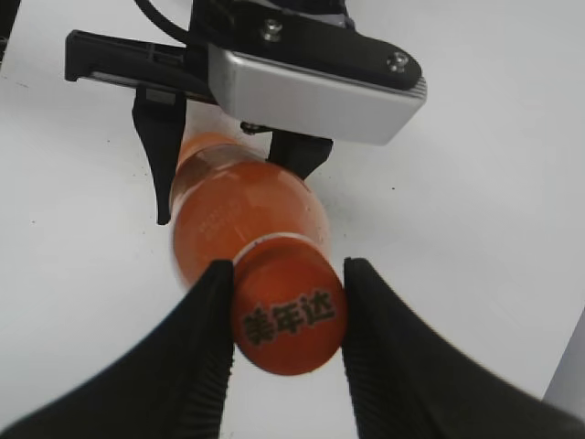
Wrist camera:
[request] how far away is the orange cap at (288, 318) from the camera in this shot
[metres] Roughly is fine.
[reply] Approx. 0.10 m.
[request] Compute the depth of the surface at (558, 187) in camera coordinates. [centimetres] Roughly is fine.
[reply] Approx. 41 cm.
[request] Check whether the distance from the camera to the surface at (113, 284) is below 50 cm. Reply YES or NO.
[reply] YES.
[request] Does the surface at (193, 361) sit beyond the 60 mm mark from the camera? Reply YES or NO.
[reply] YES.
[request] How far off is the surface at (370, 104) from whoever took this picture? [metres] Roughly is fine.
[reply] Approx. 0.14 m.
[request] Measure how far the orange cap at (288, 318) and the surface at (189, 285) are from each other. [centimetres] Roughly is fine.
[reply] Approx. 5 cm.
